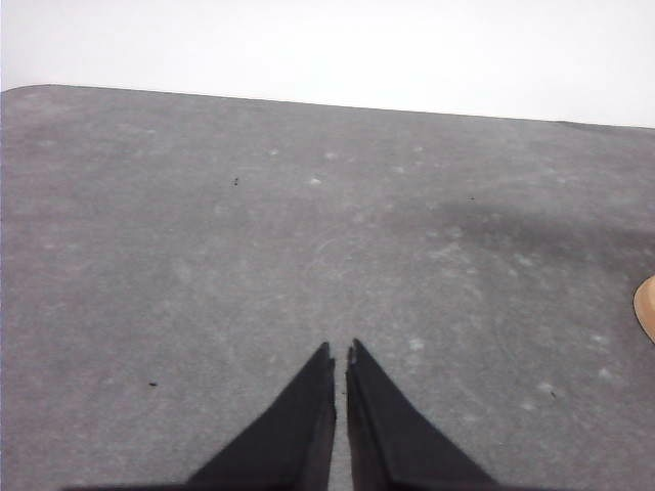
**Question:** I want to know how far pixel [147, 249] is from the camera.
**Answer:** Roughly 35.1 cm.

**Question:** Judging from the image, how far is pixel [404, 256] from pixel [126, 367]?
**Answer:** Estimated: 21.3 cm.

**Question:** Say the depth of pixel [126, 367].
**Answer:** 25.7 cm or so.

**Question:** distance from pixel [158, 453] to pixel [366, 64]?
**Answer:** It's about 58.6 cm.

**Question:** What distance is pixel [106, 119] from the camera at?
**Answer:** Maybe 57.2 cm.

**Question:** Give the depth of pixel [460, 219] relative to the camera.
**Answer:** Looks like 43.4 cm.

